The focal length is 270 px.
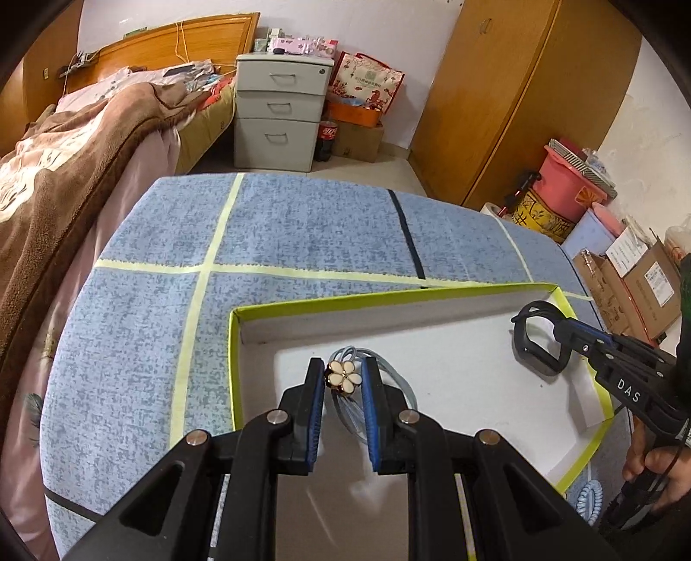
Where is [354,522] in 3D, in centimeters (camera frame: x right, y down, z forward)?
(0.6, 10.9, 9.4)

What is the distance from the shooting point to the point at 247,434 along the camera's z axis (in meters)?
0.063

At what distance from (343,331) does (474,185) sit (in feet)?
3.378

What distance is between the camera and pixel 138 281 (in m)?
0.143

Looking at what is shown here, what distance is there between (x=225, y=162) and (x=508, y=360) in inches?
54.50

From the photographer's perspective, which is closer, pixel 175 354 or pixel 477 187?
pixel 175 354

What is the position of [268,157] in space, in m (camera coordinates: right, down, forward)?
(-0.344, -0.663, 1.101)

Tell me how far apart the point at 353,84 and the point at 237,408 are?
4.925ft

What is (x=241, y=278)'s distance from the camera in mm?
163

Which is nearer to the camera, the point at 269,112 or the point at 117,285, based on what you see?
the point at 117,285

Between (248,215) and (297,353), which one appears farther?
(248,215)

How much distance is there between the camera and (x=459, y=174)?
3.211ft

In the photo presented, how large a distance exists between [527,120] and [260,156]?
3.789 feet

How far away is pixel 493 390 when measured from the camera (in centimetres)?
15.3

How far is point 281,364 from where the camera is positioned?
0.138 meters

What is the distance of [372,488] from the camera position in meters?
0.107

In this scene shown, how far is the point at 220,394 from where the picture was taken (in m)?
0.120

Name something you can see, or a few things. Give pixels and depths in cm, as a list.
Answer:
- white tray (497, 302): 18.0 cm
- mottled blue cloth (302, 225): 20.5 cm
